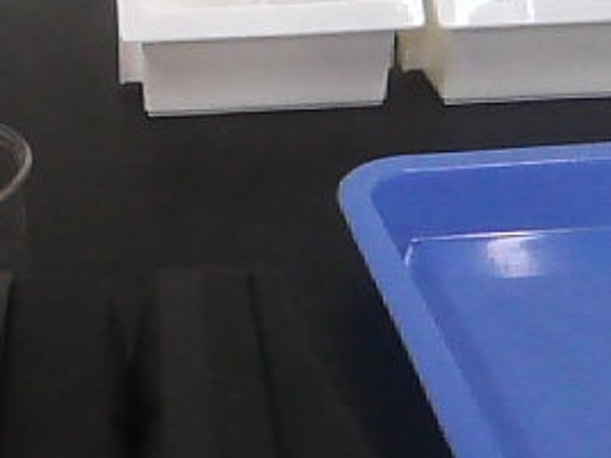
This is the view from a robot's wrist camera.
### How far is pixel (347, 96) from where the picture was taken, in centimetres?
60.3 cm

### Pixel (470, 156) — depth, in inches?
19.3 in

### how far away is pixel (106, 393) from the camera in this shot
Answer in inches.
3.7 in

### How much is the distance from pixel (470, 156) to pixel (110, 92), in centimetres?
22.5 cm

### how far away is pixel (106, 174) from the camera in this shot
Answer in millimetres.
537 mm

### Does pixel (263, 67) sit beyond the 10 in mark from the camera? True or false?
True

